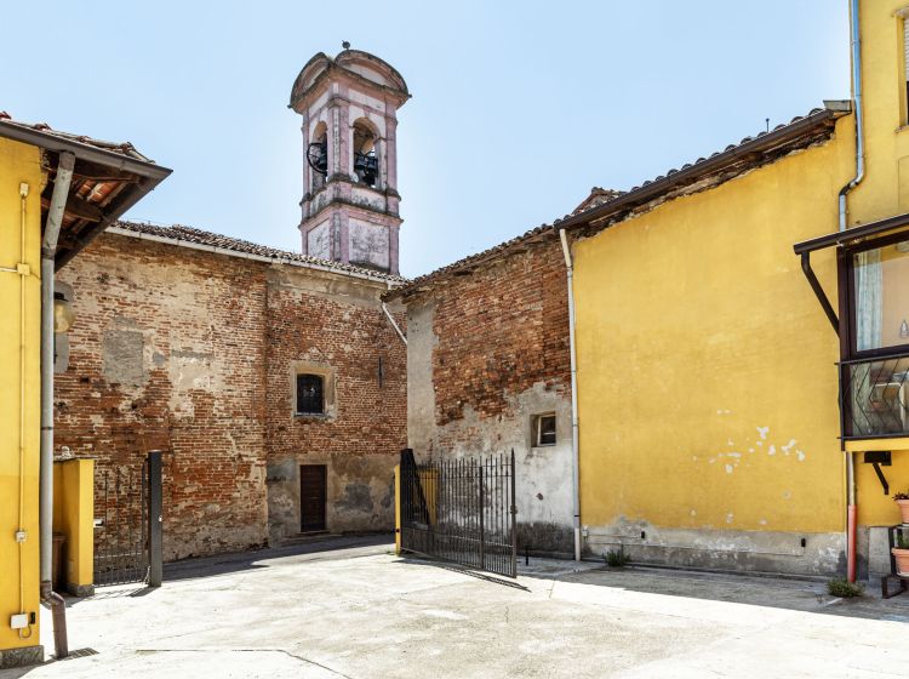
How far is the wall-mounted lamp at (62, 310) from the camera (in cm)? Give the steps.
Edges: (61, 292), (61, 333)
Physical size ≈ 38.9 cm
Apparent size = 333 − 292 = 41 px
Focal length ≈ 750 px
Depth = focal length × physical size / apparent size = 750 × 38.9 / 41 = 711.6 cm
